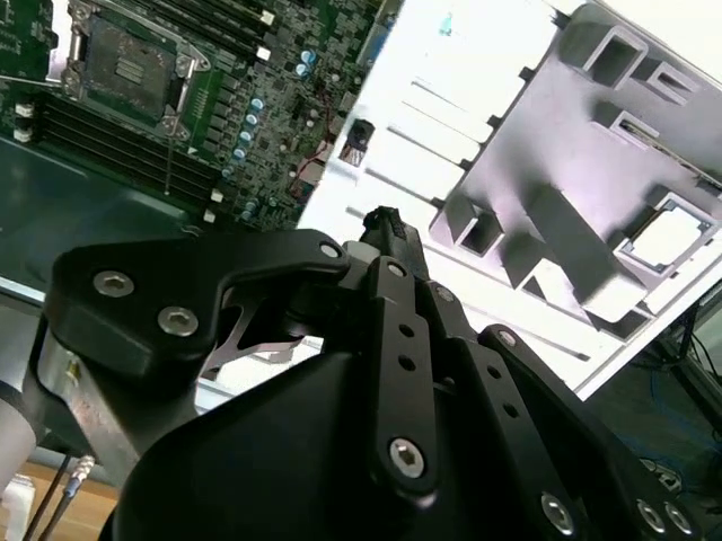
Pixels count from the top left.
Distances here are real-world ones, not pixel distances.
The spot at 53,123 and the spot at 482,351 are 37.4cm apart.
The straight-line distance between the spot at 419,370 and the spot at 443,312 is 3.5cm.
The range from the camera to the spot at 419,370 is 8.6cm.
